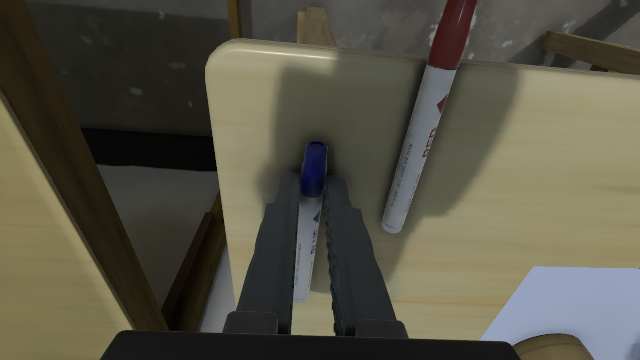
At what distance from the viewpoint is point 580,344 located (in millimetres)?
287

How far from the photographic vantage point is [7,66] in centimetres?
14.9

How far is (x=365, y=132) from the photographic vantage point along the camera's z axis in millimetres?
161

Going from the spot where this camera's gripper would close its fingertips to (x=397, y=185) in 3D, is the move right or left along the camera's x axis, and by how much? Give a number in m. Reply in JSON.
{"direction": "right", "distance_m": 0.050}

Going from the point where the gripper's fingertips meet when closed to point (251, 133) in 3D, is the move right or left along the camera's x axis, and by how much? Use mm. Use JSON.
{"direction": "left", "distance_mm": 33}

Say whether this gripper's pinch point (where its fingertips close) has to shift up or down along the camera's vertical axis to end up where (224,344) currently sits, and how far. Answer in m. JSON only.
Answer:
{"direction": "down", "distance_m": 0.027}

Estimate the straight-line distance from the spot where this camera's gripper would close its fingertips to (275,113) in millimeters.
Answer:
46

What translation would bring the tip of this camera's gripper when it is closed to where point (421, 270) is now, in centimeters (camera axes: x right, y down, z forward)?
(8.6, 6.8, 6.4)

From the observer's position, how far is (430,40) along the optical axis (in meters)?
0.824

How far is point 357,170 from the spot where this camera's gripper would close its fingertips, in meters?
0.030

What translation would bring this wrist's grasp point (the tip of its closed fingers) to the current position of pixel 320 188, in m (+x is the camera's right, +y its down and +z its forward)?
(0.005, 0.000, -0.010)

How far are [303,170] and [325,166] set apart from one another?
0.012 metres

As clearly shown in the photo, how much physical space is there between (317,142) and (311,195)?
29 millimetres

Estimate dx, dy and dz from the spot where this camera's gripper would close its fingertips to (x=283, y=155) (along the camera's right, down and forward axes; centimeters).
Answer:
(-1.7, -1.8, 0.1)

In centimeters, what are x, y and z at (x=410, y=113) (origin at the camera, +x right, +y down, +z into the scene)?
(4.9, -3.6, 15.5)

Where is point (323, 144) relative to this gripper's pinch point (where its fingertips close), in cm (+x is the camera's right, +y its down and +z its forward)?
(0.7, -2.3, -1.8)

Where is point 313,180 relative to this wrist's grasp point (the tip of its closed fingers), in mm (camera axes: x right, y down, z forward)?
(1, -4, -14)

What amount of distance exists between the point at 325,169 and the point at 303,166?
0.039ft

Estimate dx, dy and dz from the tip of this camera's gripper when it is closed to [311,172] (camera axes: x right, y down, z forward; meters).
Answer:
(0.000, -0.008, -0.017)

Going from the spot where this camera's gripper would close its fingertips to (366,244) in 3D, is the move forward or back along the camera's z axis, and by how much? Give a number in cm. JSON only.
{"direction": "back", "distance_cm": 6.2}
